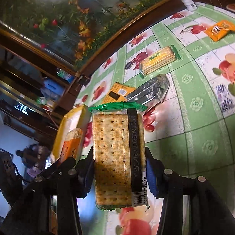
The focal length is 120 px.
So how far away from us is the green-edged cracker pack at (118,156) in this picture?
9.8 cm
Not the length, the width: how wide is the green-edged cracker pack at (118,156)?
4.4 cm
